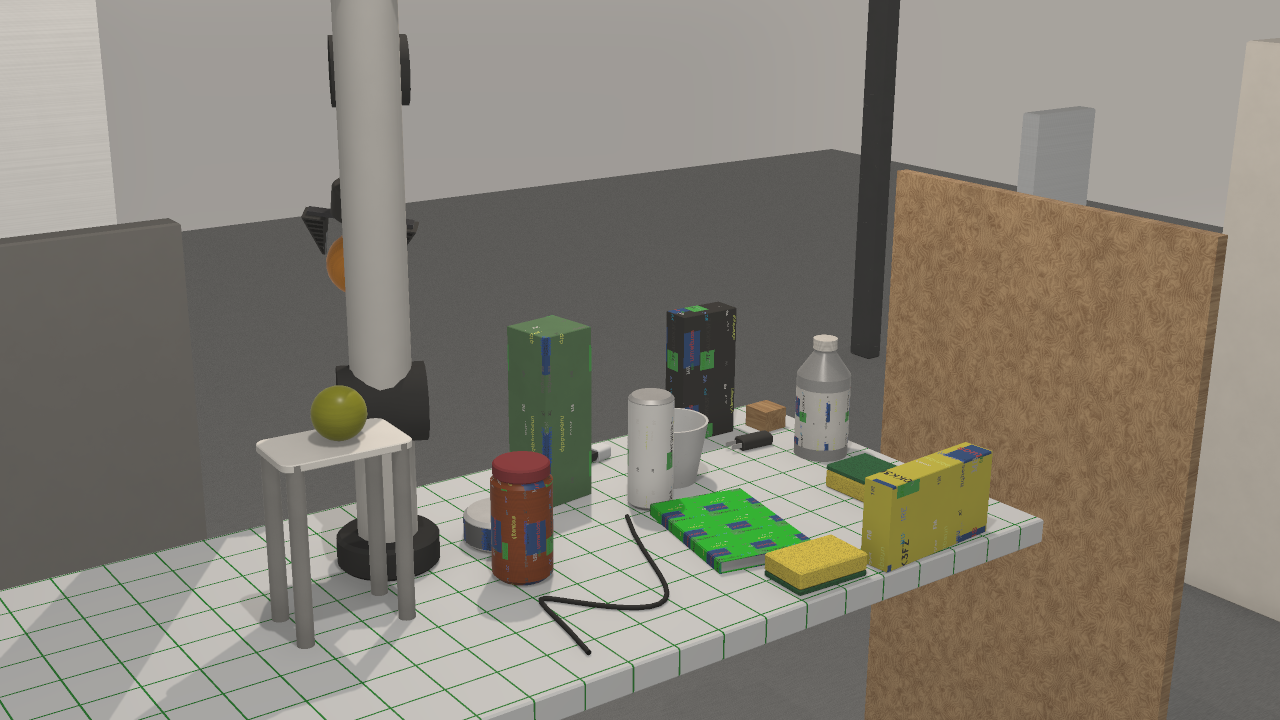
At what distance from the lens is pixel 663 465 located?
5.669 feet

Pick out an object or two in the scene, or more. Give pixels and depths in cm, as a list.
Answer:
- can [650, 447]: 171.7 cm

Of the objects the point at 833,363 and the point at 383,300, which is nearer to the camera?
the point at 383,300

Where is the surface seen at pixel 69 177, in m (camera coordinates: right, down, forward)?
(-1.025, -0.328, 2.720)

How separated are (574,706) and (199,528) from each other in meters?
1.73

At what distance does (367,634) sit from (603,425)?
244.2 centimetres

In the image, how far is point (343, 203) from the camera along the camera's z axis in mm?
1475

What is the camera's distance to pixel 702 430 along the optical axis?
1793 millimetres

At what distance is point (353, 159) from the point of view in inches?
57.03

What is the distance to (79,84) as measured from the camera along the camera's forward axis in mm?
2691

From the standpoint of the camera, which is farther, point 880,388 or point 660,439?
point 880,388

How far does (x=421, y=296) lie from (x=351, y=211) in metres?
3.64

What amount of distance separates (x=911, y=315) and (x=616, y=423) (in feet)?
5.79

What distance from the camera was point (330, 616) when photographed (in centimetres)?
148.6

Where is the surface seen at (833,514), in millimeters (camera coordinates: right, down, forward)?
(222, 177, 1738)

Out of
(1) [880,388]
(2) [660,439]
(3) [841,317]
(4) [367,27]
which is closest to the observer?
(4) [367,27]

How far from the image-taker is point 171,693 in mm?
1343

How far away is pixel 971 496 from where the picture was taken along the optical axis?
166.0 cm
